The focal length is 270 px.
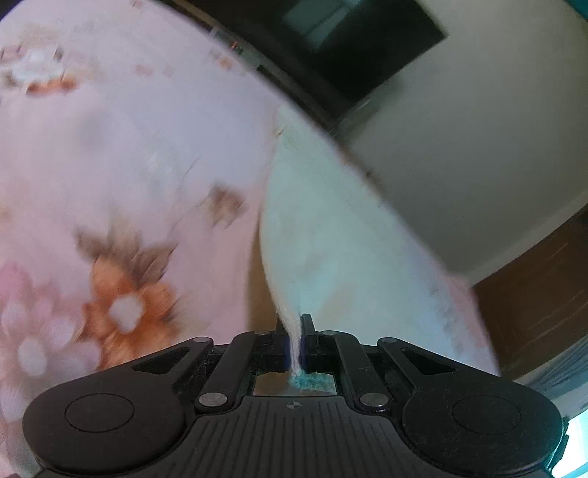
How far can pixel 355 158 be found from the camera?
1.308 metres

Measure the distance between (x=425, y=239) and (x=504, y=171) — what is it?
72.3 cm

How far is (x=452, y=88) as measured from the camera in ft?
3.445

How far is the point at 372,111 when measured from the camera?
44.53 inches

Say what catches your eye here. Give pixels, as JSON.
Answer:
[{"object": "pale mint-green cloth", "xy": [331, 239]}, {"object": "pink floral bedsheet", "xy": [111, 166]}]

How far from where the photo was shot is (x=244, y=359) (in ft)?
0.268

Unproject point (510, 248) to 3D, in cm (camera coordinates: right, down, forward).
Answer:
(165.8, -4.9, 163.2)

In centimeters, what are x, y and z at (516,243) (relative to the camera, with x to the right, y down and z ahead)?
(170.4, -9.2, 159.8)

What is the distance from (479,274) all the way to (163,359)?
2.250 meters

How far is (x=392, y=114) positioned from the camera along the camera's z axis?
3.930 feet

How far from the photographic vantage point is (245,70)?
41.7cm

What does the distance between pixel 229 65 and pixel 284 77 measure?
689 mm

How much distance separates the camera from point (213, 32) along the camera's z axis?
792mm

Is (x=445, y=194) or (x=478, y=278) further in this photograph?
(x=478, y=278)

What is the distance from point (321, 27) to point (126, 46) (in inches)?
36.48

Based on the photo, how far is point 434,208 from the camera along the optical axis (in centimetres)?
151.1

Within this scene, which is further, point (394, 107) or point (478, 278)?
point (478, 278)

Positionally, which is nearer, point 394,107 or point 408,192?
point 394,107
